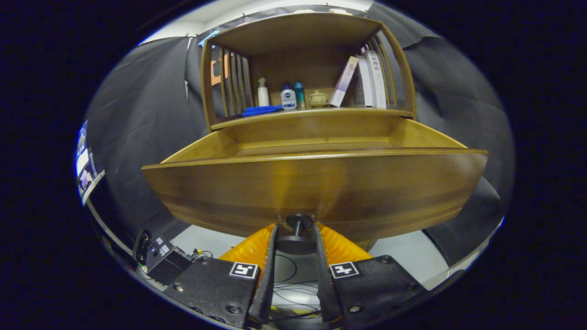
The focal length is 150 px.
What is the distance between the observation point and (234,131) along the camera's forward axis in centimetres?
43.3

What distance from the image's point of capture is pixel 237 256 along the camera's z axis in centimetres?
7.8

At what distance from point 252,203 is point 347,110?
29.2 cm

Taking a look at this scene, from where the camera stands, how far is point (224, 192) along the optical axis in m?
0.139

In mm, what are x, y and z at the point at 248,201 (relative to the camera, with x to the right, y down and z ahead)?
(-49, 40, 140)

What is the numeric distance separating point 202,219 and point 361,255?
214 millimetres

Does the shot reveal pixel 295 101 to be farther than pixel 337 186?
Yes

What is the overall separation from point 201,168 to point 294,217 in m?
0.110

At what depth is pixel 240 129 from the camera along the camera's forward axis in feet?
1.395

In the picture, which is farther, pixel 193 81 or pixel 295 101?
pixel 193 81

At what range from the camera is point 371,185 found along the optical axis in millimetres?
116

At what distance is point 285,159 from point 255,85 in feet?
2.221

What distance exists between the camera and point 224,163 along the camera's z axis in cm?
12.1

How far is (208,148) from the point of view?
317 mm

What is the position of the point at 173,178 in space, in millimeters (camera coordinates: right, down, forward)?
(-166, 18, 143)

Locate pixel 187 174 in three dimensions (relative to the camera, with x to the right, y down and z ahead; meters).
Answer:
(-0.126, 0.009, 0.135)

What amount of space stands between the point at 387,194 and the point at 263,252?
0.122m

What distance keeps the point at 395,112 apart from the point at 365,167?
0.285 meters

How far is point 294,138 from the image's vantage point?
424 mm

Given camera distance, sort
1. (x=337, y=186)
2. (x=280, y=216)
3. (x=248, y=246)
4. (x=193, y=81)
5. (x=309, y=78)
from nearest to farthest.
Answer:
(x=248, y=246)
(x=337, y=186)
(x=280, y=216)
(x=309, y=78)
(x=193, y=81)

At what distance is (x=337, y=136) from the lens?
0.403 meters

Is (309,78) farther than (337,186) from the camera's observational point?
Yes

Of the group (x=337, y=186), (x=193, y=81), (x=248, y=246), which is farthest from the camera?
(x=193, y=81)
